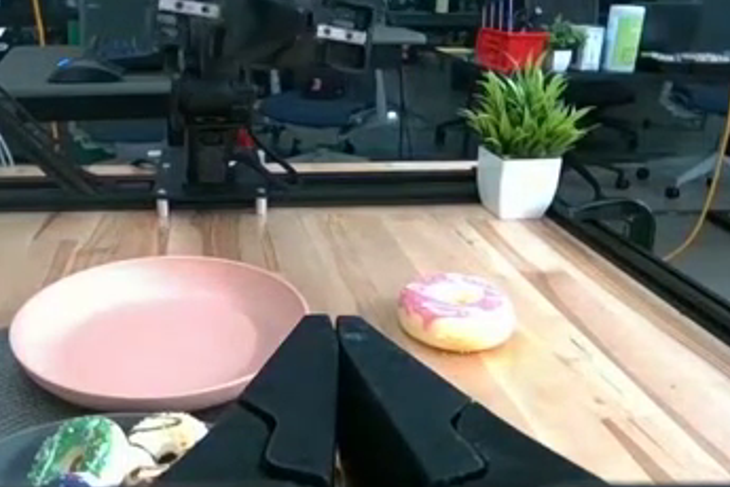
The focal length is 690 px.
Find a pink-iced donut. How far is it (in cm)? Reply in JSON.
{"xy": [458, 316], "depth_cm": 47.7}
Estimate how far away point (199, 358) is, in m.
0.456
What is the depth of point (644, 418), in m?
0.412
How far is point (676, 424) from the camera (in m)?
0.406
